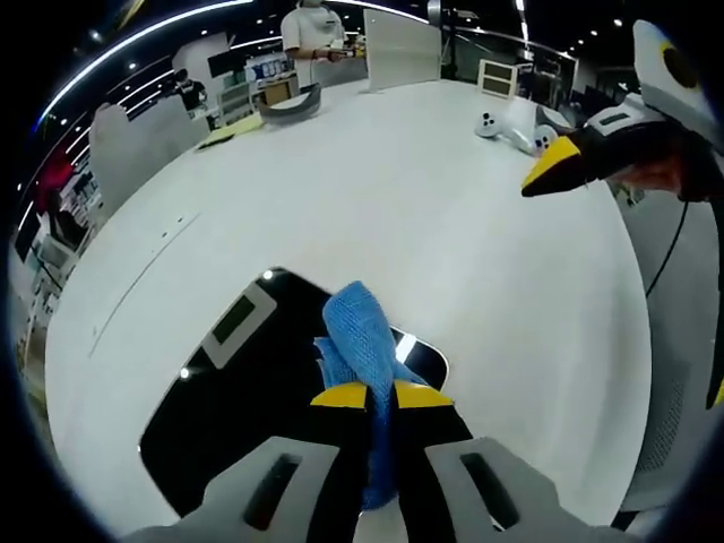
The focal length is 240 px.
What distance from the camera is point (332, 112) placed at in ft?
1.66

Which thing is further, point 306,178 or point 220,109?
point 220,109

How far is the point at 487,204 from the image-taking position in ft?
0.75

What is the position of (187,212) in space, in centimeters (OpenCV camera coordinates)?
(-29.1, -10.1, 27.5)

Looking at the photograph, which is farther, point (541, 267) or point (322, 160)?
point (322, 160)

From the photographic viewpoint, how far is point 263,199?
0.854 ft

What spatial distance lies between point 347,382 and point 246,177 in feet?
1.14

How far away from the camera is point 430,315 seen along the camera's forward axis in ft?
0.52

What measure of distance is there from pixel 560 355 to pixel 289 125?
652 mm

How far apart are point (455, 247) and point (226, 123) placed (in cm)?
285.4

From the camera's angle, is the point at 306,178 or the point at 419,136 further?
the point at 419,136

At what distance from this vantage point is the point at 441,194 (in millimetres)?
240

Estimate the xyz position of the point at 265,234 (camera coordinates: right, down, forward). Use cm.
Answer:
(-11.0, -4.3, 21.8)

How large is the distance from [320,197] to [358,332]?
18.5 centimetres

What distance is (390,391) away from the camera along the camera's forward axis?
0.321 ft

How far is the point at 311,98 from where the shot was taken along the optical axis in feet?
1.50

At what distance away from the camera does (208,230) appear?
237mm

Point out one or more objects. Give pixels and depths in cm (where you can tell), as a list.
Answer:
- table (430,215): 21.9 cm
- mirror (243,379)
- blue cloth (360,333): 11.4 cm
